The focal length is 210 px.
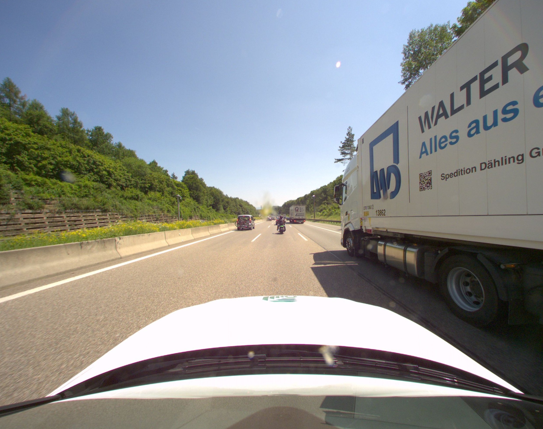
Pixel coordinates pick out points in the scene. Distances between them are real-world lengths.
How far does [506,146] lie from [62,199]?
42.0m

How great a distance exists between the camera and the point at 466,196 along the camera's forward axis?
9.26ft

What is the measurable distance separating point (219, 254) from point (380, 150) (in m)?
6.91

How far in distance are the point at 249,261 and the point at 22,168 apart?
4140 centimetres

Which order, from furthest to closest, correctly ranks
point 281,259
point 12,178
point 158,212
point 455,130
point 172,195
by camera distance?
1. point 172,195
2. point 158,212
3. point 12,178
4. point 281,259
5. point 455,130

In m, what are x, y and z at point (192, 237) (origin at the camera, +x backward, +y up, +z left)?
(-15.06, -1.62, 5.56)

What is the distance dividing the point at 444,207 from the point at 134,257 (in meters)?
9.91

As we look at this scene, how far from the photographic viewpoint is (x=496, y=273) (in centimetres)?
246

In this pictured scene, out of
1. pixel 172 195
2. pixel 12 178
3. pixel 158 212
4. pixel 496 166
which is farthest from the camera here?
pixel 172 195

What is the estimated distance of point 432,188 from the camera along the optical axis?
344 centimetres

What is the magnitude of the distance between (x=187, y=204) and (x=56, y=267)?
225 ft

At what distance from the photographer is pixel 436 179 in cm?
337

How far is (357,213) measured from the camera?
6928 mm

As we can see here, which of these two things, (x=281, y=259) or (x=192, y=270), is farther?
(x=281, y=259)

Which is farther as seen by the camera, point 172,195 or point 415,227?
point 172,195

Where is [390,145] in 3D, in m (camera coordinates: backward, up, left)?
(-4.74, 1.55, -2.72)

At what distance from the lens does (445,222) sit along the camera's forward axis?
319 centimetres

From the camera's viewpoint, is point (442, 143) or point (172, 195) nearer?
point (442, 143)

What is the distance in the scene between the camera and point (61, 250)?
20.7ft

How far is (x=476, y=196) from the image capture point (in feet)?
8.71

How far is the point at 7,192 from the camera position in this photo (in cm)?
2408

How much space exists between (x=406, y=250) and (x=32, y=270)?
8.98 m

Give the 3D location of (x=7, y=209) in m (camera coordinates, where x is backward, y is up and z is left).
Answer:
(-23.71, 0.51, 28.66)
